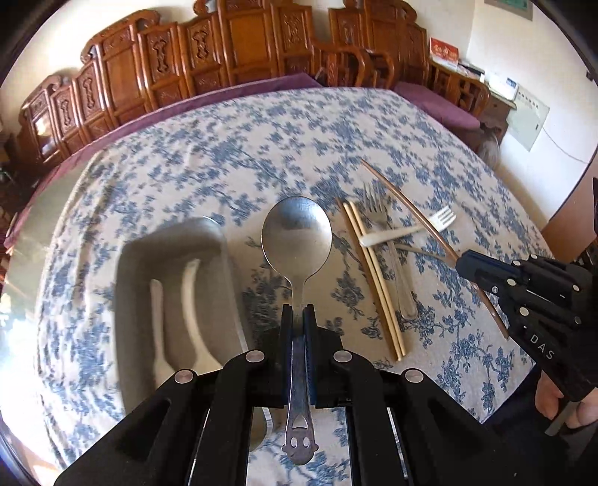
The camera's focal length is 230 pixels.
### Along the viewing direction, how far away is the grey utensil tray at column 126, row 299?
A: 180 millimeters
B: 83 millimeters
A

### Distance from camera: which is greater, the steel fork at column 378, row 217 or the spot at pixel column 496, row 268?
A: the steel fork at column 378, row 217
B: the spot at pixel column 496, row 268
A

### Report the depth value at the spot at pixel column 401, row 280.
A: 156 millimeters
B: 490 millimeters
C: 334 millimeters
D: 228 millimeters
D

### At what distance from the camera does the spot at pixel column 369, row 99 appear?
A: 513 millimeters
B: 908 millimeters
A

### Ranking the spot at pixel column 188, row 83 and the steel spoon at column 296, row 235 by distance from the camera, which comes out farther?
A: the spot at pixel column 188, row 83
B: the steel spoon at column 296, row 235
A

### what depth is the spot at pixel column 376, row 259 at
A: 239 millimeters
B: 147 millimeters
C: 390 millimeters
A

